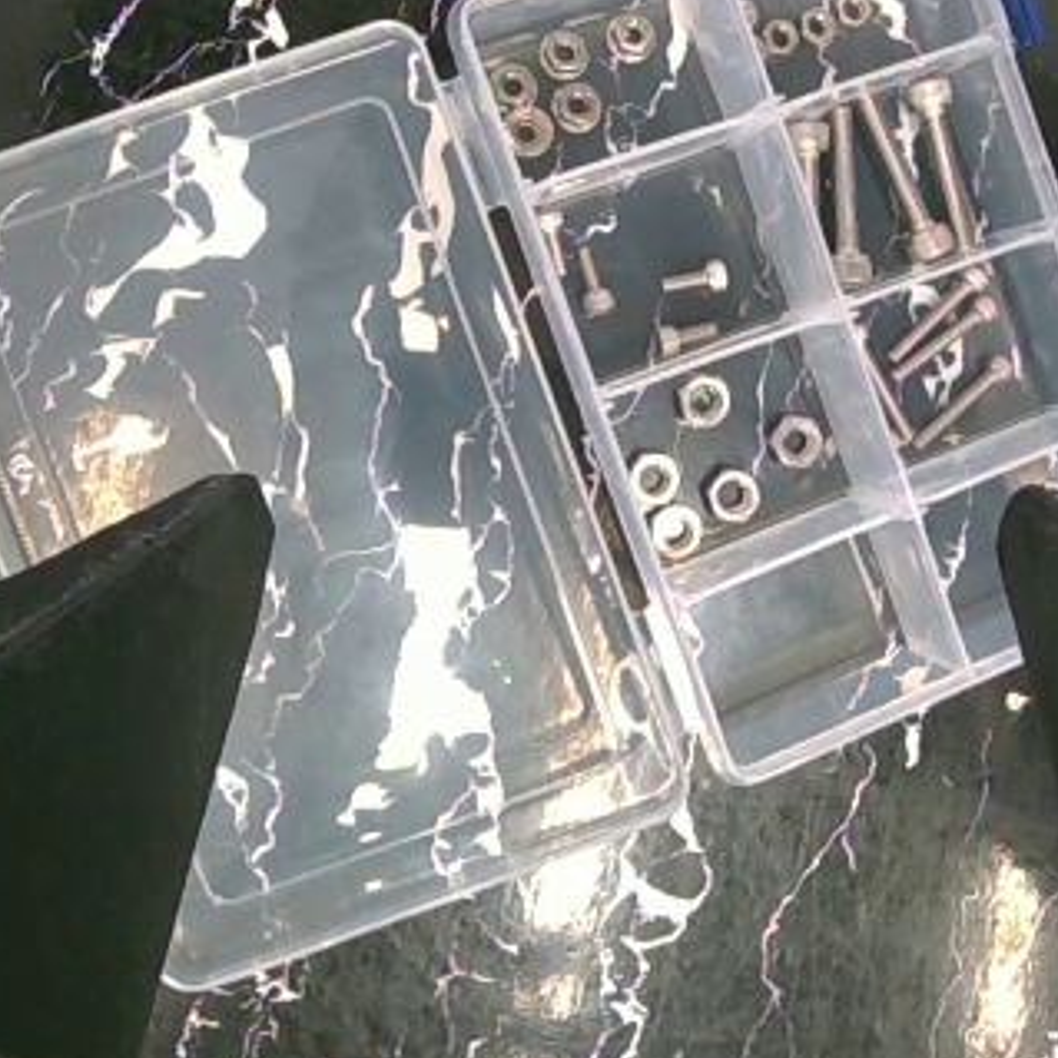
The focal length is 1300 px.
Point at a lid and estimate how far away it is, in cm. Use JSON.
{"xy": [237, 273], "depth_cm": 32.2}
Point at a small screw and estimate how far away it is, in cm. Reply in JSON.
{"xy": [996, 373], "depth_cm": 35.9}
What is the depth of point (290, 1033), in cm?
32.0
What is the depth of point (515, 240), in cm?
33.7
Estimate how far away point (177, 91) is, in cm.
30.5
